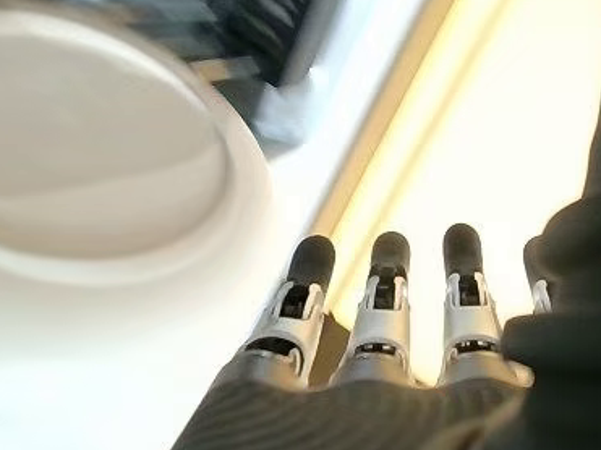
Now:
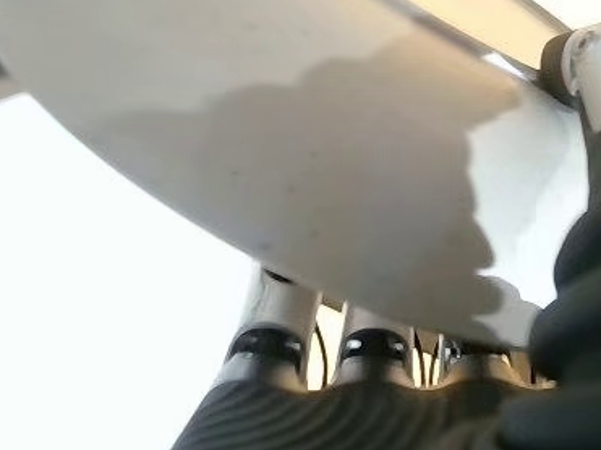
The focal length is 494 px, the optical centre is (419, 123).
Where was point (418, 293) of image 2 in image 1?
out of view
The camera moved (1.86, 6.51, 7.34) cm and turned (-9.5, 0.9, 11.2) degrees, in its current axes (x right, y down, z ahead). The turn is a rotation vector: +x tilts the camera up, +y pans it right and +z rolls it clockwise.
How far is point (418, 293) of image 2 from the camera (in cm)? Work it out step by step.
Same point in image 1: out of view, so can't triangulate
Depth by eye ≈ 8.5 cm
